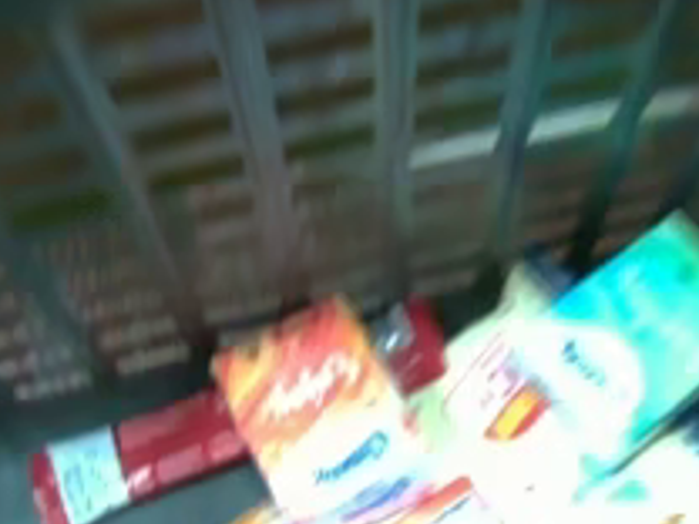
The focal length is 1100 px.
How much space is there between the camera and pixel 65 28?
23.0 centimetres

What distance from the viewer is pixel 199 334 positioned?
1.276 ft

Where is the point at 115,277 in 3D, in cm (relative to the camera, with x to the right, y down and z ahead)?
(-6.9, 0.5, 33.3)

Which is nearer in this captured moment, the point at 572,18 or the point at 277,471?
the point at 572,18

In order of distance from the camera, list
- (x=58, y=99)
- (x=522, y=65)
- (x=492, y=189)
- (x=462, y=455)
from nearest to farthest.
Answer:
(x=58, y=99), (x=522, y=65), (x=492, y=189), (x=462, y=455)

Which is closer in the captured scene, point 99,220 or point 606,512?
point 99,220

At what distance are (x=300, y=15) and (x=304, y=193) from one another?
0.080m

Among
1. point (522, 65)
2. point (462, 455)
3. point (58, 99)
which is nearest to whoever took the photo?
point (58, 99)

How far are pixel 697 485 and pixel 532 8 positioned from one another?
18.9 centimetres

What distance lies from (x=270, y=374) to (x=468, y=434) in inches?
2.86

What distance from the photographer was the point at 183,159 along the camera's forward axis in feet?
0.929

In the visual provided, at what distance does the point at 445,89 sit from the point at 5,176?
0.360 ft

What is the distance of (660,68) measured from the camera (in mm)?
303

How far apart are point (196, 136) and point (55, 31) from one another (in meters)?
0.053

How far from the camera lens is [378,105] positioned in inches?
11.20

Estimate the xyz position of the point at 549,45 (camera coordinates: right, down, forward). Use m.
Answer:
(0.051, -0.054, 0.278)

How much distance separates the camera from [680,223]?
0.394 metres

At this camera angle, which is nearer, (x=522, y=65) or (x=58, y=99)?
(x=58, y=99)

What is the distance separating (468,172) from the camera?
1.087 ft

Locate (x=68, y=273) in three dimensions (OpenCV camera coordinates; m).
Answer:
(-0.080, 0.004, 0.325)

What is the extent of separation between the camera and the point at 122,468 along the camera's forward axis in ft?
1.317

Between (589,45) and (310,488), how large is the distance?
16.4 cm

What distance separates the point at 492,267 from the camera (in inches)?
15.91
